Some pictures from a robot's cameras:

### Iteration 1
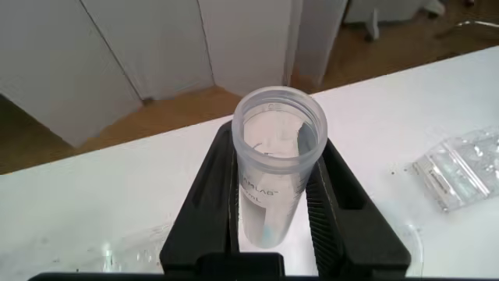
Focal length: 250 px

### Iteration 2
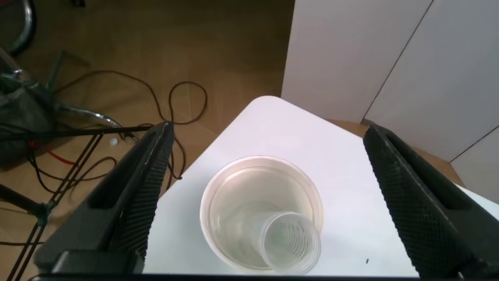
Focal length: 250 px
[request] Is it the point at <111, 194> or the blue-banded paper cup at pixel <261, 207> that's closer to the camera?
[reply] the point at <111, 194>
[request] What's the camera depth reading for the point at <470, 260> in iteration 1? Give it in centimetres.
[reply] 32.2 cm
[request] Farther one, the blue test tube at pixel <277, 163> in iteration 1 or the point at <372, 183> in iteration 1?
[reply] the point at <372, 183> in iteration 1
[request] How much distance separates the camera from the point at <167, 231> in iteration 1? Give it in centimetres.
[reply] 35.0 cm
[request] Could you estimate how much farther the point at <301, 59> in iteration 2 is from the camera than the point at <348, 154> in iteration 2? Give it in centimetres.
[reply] 70.3 cm
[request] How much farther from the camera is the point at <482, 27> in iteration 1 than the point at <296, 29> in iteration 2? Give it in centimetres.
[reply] 61.1 cm
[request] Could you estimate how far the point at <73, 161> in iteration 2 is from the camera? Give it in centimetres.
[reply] 118.1 cm
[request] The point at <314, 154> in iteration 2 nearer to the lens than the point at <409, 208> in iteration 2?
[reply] no
